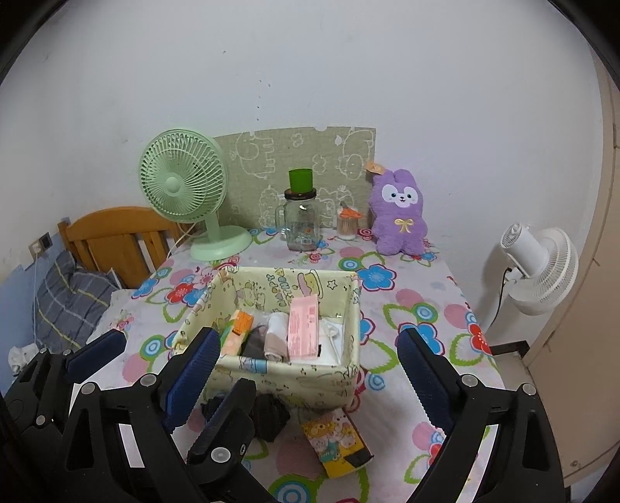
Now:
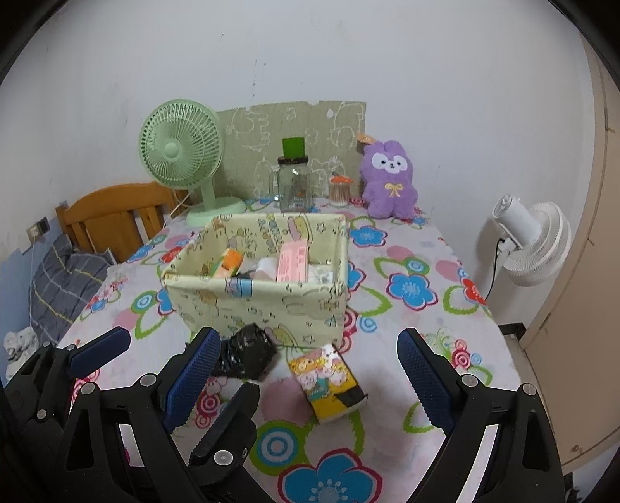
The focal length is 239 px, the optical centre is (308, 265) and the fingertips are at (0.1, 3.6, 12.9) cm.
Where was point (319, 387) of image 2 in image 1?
[330, 450]
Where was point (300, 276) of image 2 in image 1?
[311, 337]
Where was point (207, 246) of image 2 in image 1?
[215, 302]
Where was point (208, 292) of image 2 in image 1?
[222, 367]
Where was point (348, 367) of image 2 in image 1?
[356, 430]
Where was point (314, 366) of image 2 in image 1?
[326, 431]
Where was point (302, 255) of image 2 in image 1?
[313, 314]
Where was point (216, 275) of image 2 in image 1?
[227, 343]
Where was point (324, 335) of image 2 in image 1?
[336, 401]
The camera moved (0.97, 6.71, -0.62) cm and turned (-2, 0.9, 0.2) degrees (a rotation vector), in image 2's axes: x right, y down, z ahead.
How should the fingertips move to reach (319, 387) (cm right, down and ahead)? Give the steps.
Same point in image 1: (330, 450)
Lens distortion: too large to triangulate
Depth by eye: about 19.8 cm
Right of the camera: about 1.0 cm
Down from the camera: about 11.2 cm
Offset = (right, down, depth) - fingertips = (1.0, 11.2, 19.8) - (0.1, 3.6, 12.9) = (0.9, 7.6, 6.9) cm
If I closed now, would that point be between the fingertips? no
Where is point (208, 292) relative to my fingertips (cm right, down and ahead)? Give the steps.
Same point in image 1: (222, 367)
Lens distortion: too large to triangulate
Depth by eye: about 22.1 cm
Right of the camera: about -9.9 cm
Down from the camera: about 2.7 cm
Offset = (right, down, depth) - fingertips = (-9.9, 2.7, 22.1) - (0.1, 3.6, 12.9) = (-10.0, -0.9, 9.2) cm
If I closed now, would that point be between the fingertips? no
